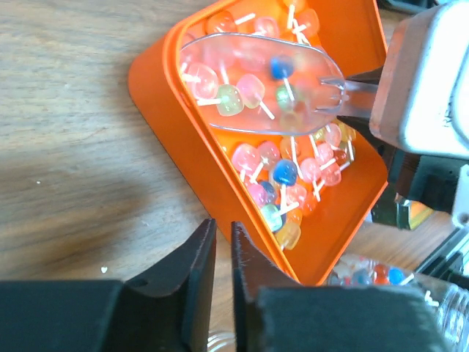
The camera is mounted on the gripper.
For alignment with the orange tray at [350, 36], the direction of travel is right.
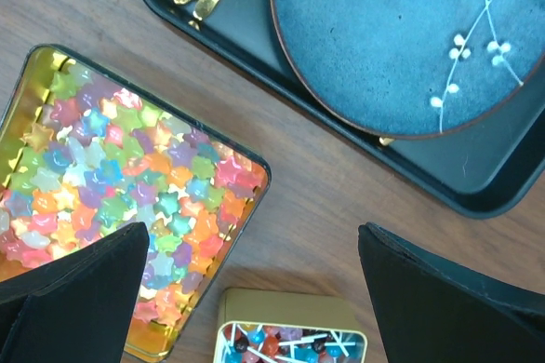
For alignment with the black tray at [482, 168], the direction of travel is right.
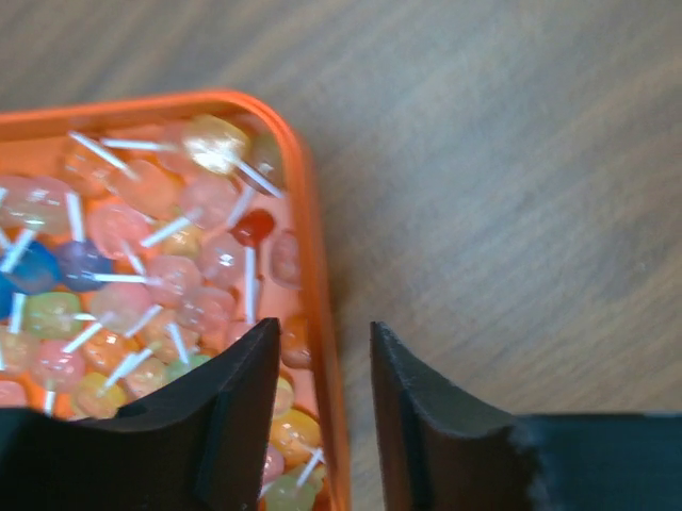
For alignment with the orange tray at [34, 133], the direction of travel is left.
